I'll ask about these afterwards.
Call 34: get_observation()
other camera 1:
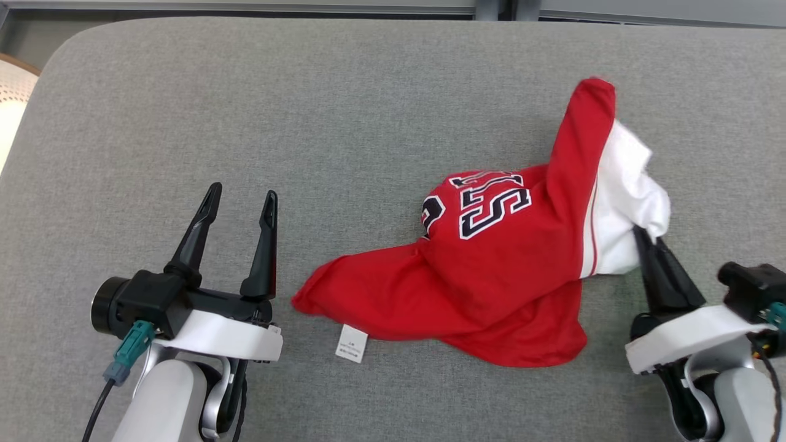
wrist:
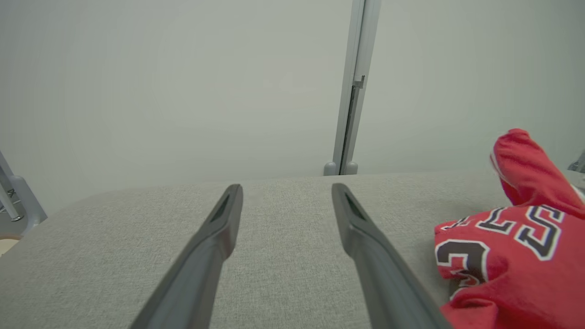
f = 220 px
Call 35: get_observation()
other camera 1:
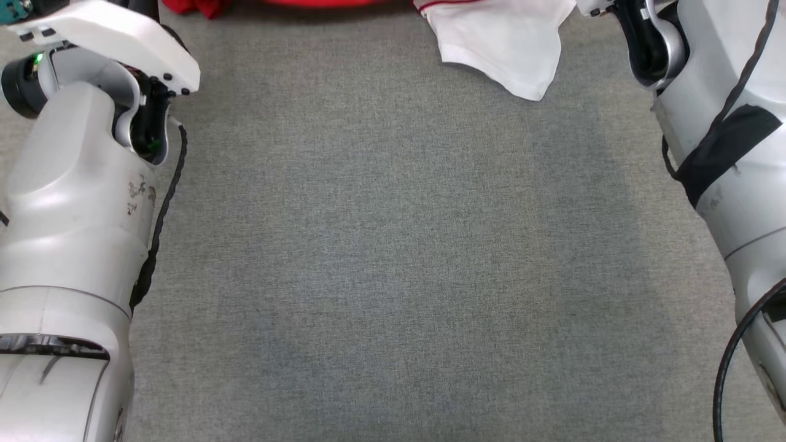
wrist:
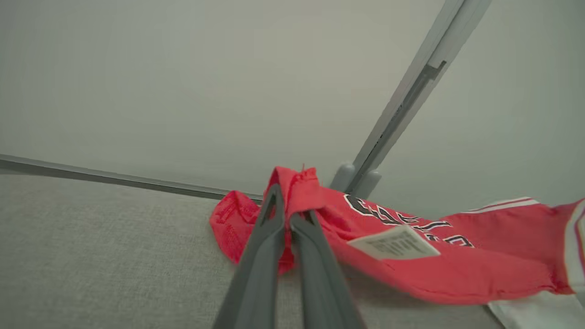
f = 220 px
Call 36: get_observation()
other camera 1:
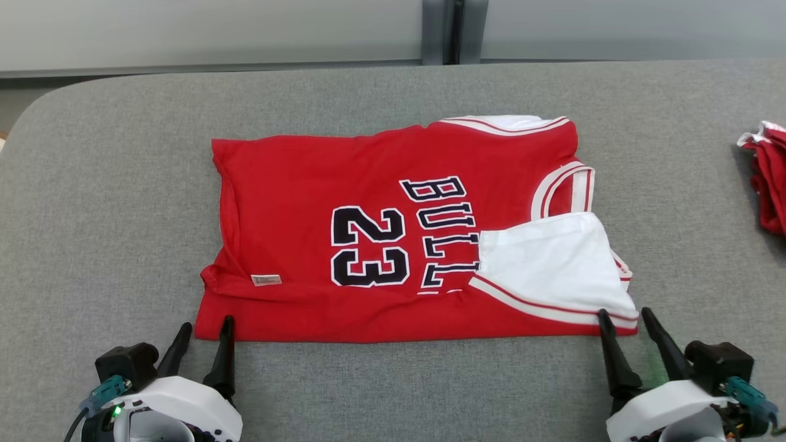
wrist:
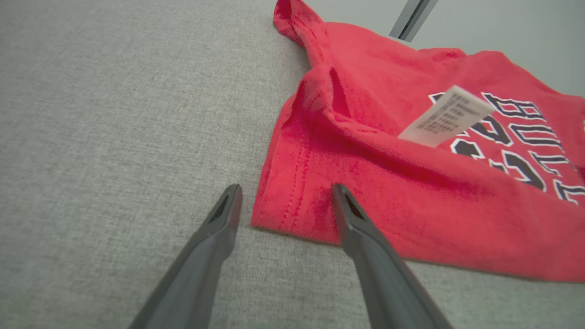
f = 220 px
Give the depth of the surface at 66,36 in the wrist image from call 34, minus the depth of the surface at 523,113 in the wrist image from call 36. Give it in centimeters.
27.2 centimeters
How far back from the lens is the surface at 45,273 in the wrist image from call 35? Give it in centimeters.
13.9 centimeters
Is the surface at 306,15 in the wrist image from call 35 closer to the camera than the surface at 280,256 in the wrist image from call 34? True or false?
False
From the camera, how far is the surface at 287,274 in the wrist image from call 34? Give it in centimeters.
21.2 centimeters
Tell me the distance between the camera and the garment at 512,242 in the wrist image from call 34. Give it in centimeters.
15.1 centimeters
